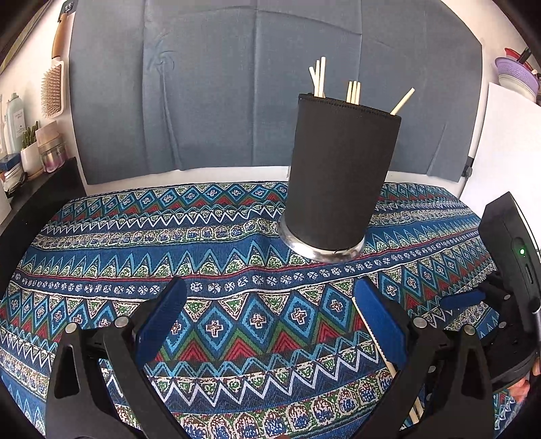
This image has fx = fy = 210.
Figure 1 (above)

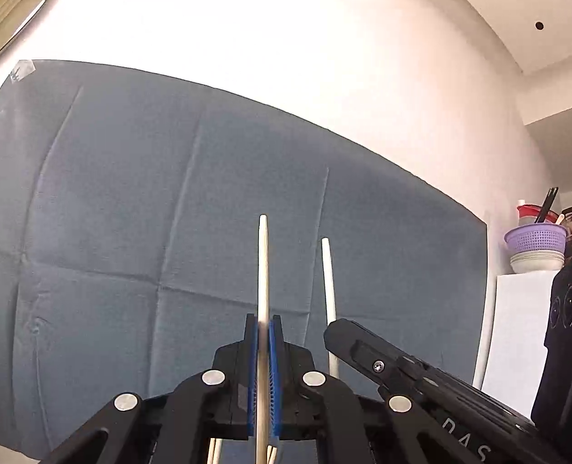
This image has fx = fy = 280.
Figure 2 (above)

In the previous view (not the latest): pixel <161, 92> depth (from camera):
27.4 centimetres
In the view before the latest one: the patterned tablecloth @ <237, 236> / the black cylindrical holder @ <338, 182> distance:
13.1 centimetres
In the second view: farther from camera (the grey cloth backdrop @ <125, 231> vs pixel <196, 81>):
pixel <196, 81>
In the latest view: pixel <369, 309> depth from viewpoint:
43.3 centimetres
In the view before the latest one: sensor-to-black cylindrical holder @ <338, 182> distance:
17.6 centimetres
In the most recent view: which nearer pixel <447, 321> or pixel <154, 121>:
pixel <154, 121>
